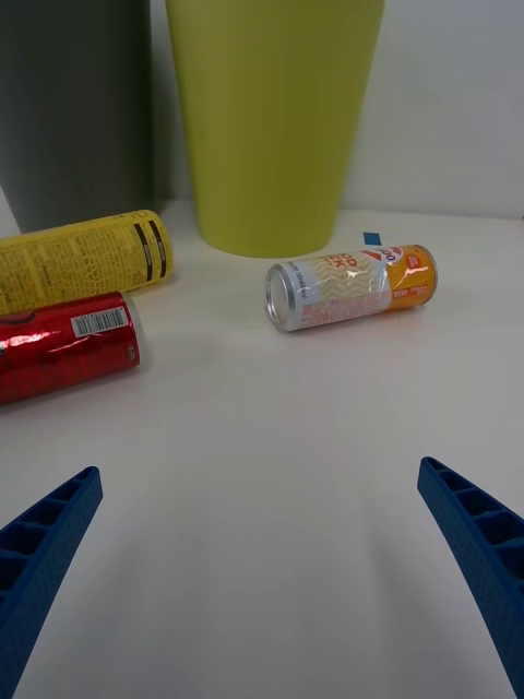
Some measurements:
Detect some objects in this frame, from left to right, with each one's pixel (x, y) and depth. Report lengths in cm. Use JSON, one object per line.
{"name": "red can", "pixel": [57, 346], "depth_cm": 25.1}
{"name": "dark gray bin", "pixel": [76, 134], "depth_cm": 38.3}
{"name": "yellow can", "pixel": [129, 251], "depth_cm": 34.9}
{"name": "yellow-green bin", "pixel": [272, 92], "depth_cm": 34.3}
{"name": "white and orange can", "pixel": [330, 288], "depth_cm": 31.7}

